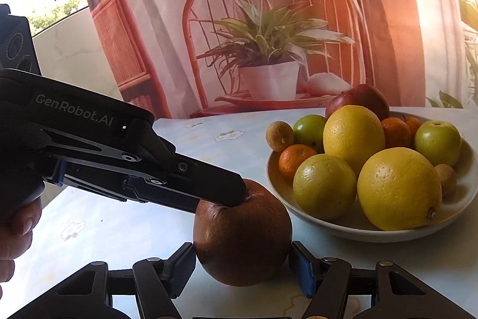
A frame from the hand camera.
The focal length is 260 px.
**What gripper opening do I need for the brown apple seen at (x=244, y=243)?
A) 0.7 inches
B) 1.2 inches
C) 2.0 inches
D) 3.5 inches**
C)

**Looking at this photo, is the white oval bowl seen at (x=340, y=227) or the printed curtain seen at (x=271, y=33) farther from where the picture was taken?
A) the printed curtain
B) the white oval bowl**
A)

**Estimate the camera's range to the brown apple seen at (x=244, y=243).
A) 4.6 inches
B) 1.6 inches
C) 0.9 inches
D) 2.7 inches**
A)

